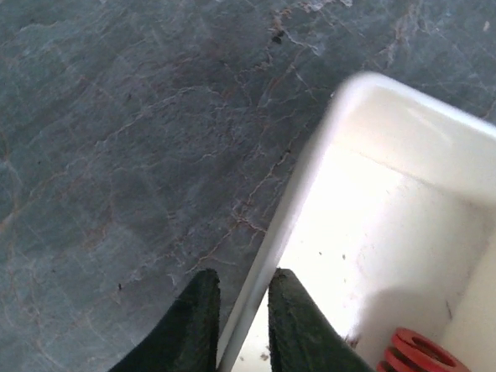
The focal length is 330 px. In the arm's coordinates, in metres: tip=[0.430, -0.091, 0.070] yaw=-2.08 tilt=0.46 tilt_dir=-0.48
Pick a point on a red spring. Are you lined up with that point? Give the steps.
Red spring: at (422, 359)
Going straight down, the gripper lands at: (252, 260)
Error right in the picture ~ 0.069 m
Error up in the picture ~ -0.038 m
Picture right, in the arm's axes = (cos(yaw), sin(yaw)) = (cos(-2.08), sin(-2.08)) = (-0.487, -0.873)
Picture up, in the arm's axes = (-sin(yaw), cos(yaw)) = (0.873, -0.487)
Move = error right * picture right + error up * picture up = 0.069 * (-0.487, -0.873) + (-0.038) * (0.873, -0.487) = (-0.067, -0.042) m
New position = tip + move = (0.430, -0.091) + (-0.067, -0.042) = (0.363, -0.133) m
Distance to move = sqrt((-0.067)**2 + (-0.042)**2) = 0.079 m
Lined up (within 0.02 m)? 0.079 >= 0.02, so no
